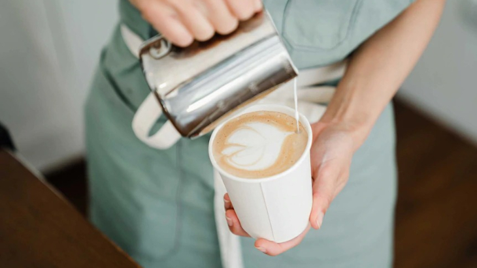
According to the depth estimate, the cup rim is 62.8 centimetres from the camera.
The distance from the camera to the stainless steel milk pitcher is 57.9 centimetres.
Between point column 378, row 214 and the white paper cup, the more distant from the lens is point column 378, row 214.
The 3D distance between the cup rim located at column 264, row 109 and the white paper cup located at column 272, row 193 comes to 8.3 centimetres.
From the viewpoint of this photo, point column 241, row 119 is 63.2 centimetres away.
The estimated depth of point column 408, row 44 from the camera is 71.7 centimetres.
